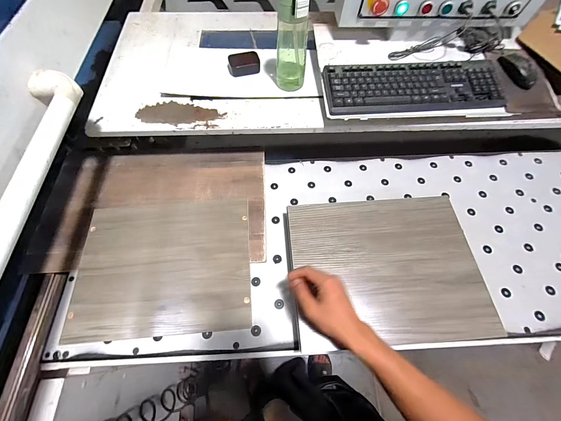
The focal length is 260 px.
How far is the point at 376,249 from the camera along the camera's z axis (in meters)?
0.55

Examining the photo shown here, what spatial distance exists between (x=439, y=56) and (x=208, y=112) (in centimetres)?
61.0

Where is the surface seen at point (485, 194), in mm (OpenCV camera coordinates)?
(542, -42, 684)

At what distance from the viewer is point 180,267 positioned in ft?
1.88

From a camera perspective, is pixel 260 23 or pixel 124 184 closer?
pixel 124 184

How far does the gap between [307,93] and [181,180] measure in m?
0.40

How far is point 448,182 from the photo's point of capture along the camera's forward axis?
707mm

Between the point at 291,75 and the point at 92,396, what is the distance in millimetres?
911

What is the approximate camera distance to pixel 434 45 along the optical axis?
0.69m

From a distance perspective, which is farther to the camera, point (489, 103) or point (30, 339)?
point (489, 103)

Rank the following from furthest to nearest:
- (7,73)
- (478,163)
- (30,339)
1. (478,163)
2. (30,339)
3. (7,73)

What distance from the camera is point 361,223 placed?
0.57 m

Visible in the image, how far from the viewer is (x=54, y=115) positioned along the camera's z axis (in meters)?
0.44

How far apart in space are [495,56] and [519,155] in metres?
0.28

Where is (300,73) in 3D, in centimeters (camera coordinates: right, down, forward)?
(5.1, -34.5, 65.0)

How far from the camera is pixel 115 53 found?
702 mm

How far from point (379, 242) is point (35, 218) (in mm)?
820

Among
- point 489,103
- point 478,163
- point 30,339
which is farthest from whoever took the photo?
point 478,163

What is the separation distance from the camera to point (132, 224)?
0.64m

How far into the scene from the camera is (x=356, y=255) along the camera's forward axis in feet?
1.80

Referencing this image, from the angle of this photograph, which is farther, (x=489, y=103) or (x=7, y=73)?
(x=489, y=103)

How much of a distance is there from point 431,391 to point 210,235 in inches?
19.00

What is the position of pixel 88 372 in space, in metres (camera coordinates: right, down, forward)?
(-0.445, 0.376, 0.600)
